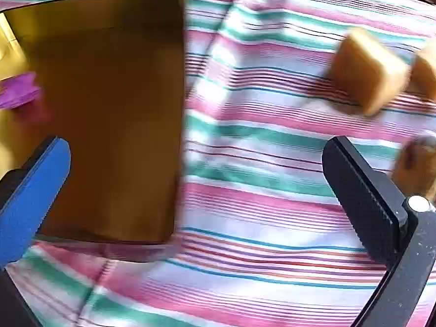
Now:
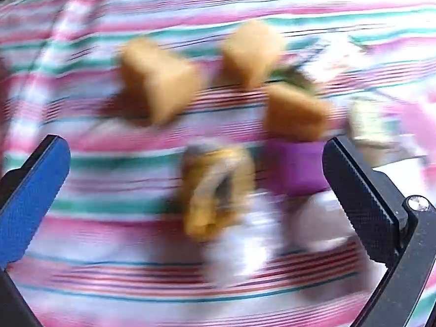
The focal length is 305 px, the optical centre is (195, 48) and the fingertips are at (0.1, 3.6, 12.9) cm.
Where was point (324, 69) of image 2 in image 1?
out of view
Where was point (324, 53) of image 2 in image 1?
out of view
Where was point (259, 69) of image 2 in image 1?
out of view
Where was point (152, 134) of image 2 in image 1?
[363, 122]
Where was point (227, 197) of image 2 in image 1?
out of view
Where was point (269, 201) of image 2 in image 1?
out of view
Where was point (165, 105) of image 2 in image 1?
[381, 98]
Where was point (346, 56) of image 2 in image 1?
out of view
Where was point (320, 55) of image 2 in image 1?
out of view
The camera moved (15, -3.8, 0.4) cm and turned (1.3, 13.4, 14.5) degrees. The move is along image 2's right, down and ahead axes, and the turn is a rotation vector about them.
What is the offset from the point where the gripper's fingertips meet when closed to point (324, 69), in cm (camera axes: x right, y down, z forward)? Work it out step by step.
In image 1: out of view, so can't triangulate
Depth ≈ 30.3 cm
Right of the camera ≈ 13.7 cm
Down from the camera ≈ 2.2 cm
Offset = (right, down, depth) - fingertips = (13.7, 2.2, 30.3) - (0.1, 3.6, 12.9) = (13.6, -1.4, 17.4) cm
Between the fingers? no
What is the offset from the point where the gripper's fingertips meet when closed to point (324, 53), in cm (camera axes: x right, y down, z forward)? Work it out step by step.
In image 1: out of view, so can't triangulate
Depth ≈ 31.9 cm
Right of the camera ≈ 14.4 cm
Down from the camera ≈ 0.6 cm
Offset = (right, down, depth) - fingertips = (14.4, 0.6, 31.9) - (0.1, 3.6, 12.9) = (14.3, -3.0, 19.0) cm
Between the fingers? no
